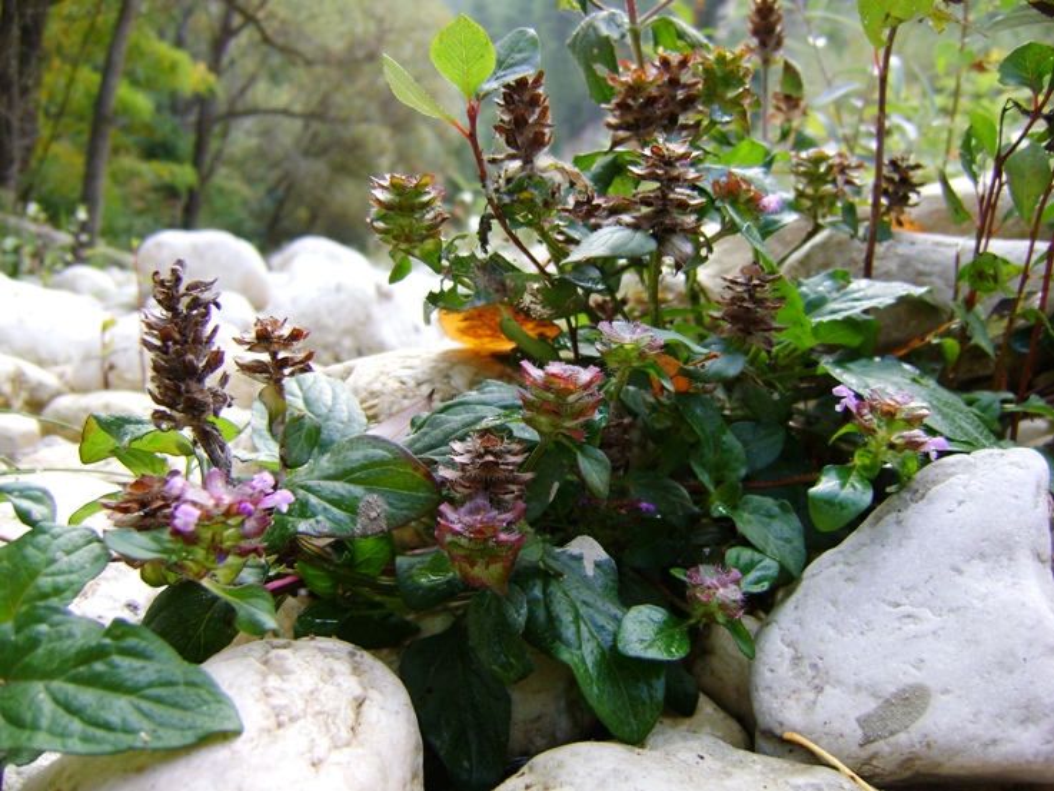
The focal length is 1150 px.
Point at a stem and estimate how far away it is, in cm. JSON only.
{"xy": [878, 158], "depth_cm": 37.0}
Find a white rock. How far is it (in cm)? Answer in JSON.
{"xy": [351, 308], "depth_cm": 63.1}
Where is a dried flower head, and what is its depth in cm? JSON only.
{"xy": [186, 361], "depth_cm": 27.3}
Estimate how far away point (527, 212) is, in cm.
32.9
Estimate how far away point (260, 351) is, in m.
0.298
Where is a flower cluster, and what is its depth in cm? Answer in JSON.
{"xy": [202, 522], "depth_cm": 25.1}
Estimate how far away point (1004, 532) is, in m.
0.297
